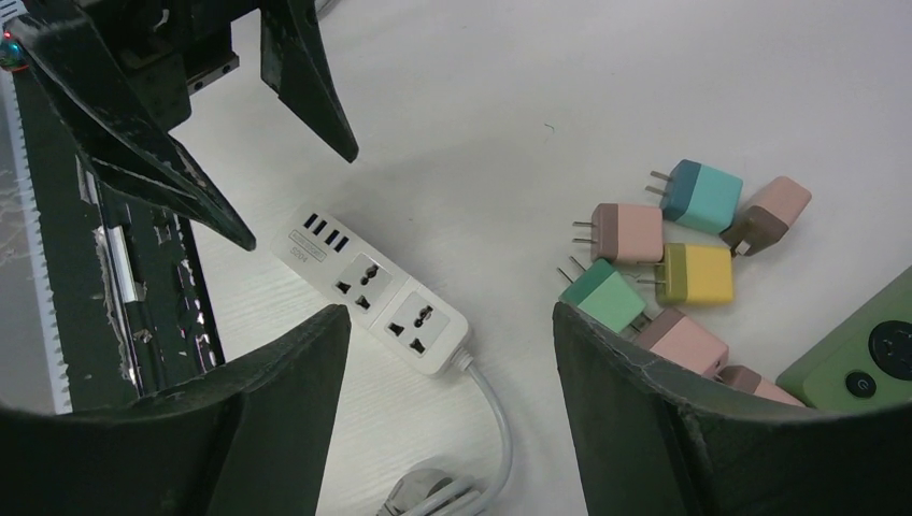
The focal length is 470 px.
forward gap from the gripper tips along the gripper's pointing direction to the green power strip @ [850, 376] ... 1.7 inches
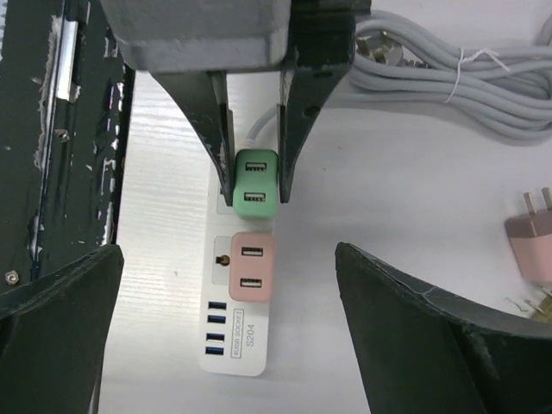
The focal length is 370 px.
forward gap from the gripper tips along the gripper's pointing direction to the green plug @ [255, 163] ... 3.0 inches
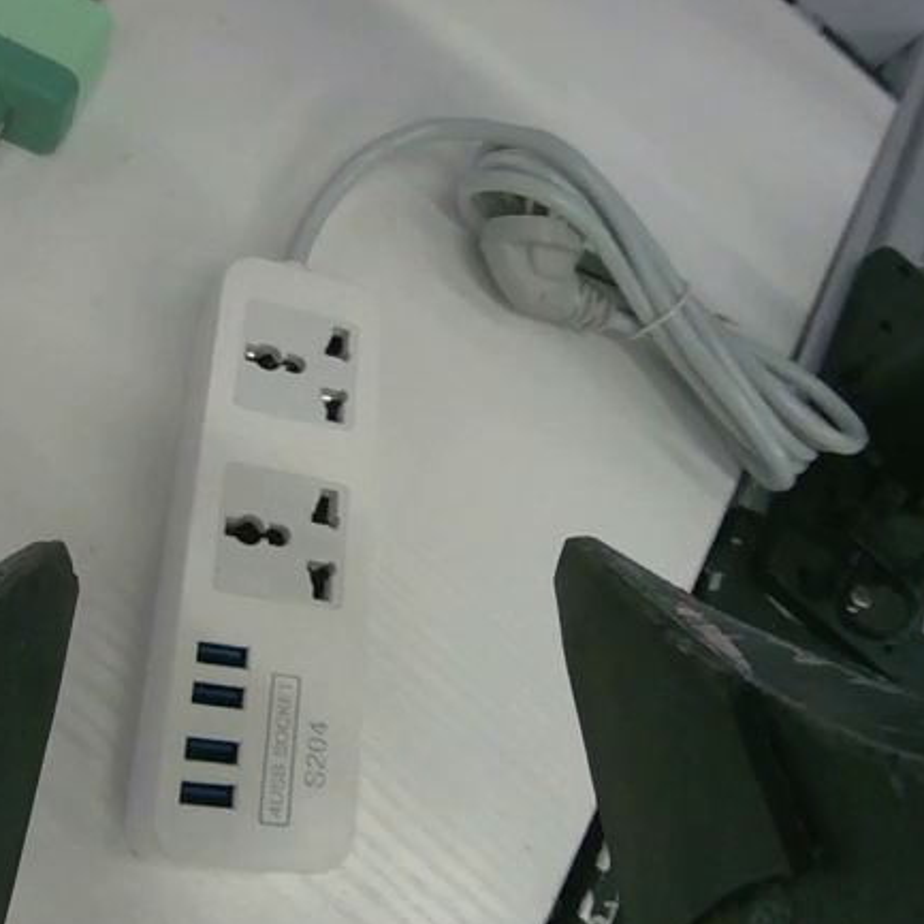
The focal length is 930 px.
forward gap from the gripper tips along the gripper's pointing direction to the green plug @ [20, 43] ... 6.9 inches
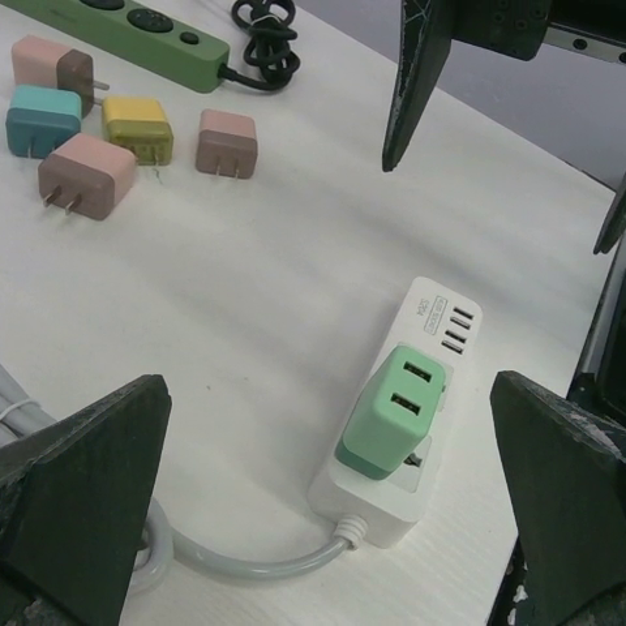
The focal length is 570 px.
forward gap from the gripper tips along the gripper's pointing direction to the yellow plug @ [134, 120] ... 10.1 inches
